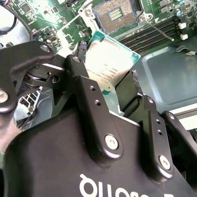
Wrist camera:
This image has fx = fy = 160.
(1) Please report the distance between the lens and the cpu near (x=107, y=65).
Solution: The depth is 14.8 centimetres.
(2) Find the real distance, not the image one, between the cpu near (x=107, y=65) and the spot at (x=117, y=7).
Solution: Roughly 14.7 centimetres in a straight line.
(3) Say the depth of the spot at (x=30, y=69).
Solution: Looks like 10.0 centimetres.
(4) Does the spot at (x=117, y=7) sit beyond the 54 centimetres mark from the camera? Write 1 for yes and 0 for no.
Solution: 0
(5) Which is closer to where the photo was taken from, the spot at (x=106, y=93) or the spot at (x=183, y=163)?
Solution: Going with the spot at (x=183, y=163).
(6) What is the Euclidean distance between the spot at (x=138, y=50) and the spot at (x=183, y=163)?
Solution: Roughly 23.2 centimetres.
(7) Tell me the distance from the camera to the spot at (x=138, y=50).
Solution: Maybe 29.6 centimetres.
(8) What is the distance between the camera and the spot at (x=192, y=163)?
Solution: About 9.7 centimetres.
